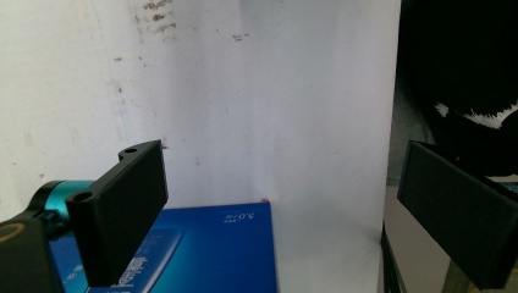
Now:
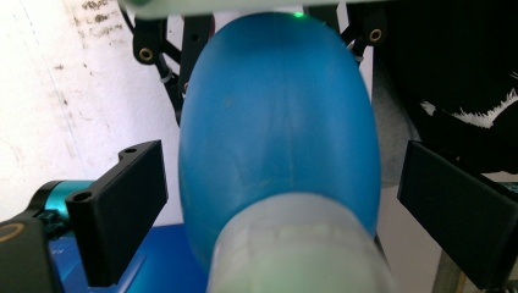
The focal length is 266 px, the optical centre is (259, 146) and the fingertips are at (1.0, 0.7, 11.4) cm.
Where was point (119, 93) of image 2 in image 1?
[167, 84]
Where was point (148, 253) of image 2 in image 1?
[185, 230]
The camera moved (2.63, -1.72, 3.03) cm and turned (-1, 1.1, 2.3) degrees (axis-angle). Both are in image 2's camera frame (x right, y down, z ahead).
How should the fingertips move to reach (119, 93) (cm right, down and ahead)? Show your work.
Same point in image 1: (167, 84)
Lens distortion: small
Without the rotation = (167, 84) rotated by (1, -1.1, -2.3) degrees = (158, 83)
Shift in x = 158 - 119 = 39 px
Pixels from centre = 158 - 259 = -101 px
Depth = (focal length · move right - pixels from centre · move ahead) / shift = (266 · 2.63 - (-101) · 3.03) / 39 = (699.58 - (-306.03)) / 39 = 1005.61 / 39 = 25.8 cm
Right of the camera = (x - centre x) · depth / focal length = (119 - 259) · 25.8 / 266 = -13.6 cm
Down from the camera = (y - centre y) · depth / focal length = (93 - 146) · 25.8 / 266 = -5.1 cm
Offset = (right, down, depth) - fingertips = (-13.6, -5.1, 25.8) - (1.0, 0.7, 11.4) = (-14.6, -5.8, 14.4) cm
Would closing now pinch that exact spot? no
